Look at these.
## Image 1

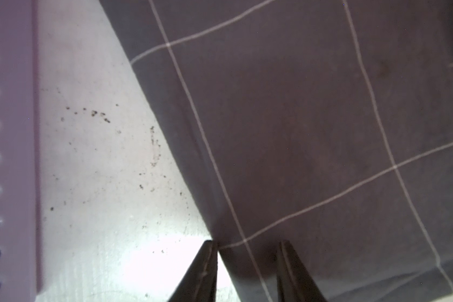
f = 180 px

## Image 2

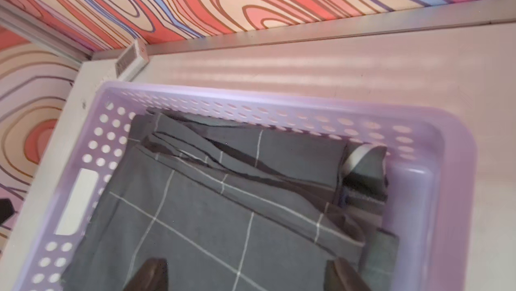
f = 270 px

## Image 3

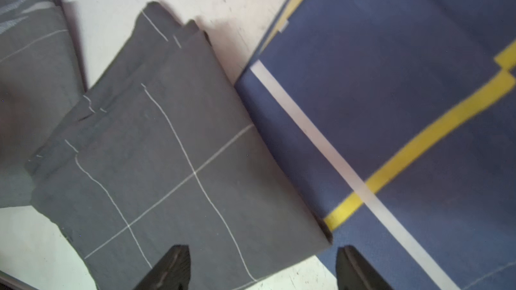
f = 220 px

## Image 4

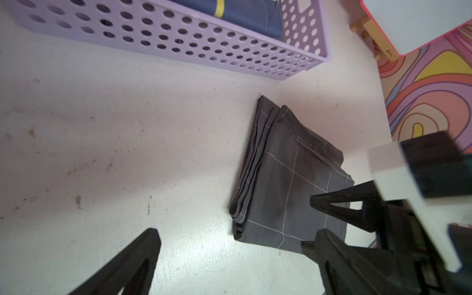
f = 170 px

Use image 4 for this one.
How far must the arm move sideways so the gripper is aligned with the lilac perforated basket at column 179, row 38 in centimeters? 5.6 cm to the left
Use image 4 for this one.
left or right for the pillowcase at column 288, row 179 right
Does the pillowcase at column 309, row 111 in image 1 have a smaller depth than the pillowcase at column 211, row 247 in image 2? yep
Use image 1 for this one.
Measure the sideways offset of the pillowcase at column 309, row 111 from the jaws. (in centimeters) 2.7 cm to the right
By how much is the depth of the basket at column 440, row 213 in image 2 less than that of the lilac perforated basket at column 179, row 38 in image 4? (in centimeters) 5.0 cm
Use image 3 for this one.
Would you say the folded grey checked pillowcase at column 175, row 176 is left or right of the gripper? left
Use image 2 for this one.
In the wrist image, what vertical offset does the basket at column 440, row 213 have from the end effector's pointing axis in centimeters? 0.6 cm up
